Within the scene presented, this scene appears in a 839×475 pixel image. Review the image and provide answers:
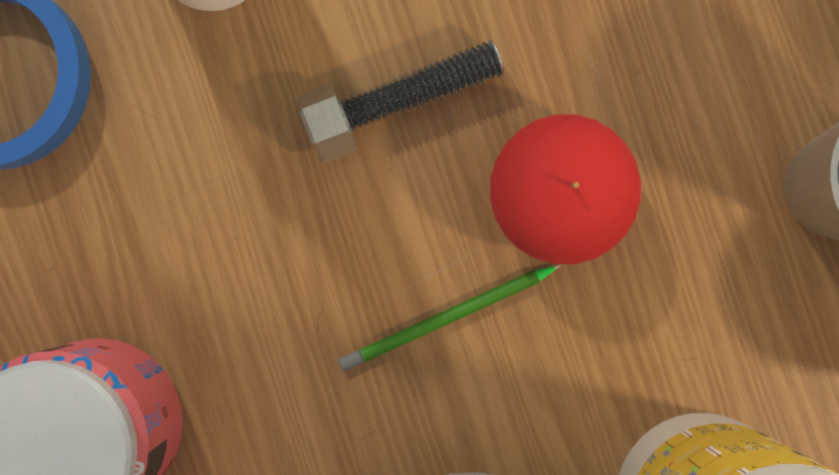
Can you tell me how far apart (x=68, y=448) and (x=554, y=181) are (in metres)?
0.24

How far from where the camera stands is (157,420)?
584 millimetres

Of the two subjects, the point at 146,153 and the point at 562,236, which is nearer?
the point at 562,236

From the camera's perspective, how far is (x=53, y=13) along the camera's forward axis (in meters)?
0.62

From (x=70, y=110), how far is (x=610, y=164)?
0.27 metres

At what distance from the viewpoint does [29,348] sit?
647 millimetres

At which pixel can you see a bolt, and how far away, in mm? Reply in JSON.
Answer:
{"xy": [340, 117], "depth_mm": 617}

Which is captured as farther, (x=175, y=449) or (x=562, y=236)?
(x=175, y=449)

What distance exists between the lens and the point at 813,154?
0.59 metres

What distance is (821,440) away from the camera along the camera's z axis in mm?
648

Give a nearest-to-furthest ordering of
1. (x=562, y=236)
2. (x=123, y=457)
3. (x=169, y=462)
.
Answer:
(x=123, y=457), (x=562, y=236), (x=169, y=462)

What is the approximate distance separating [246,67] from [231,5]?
0.106ft

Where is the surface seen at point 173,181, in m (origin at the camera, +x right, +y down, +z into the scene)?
(-0.126, -0.029, 0.648)

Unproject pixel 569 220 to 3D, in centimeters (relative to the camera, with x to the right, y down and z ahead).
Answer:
(6.9, -0.8, 58.4)

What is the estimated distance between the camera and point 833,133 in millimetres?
562

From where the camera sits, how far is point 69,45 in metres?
0.62

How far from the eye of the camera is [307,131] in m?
0.62

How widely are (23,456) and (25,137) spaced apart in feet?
0.55
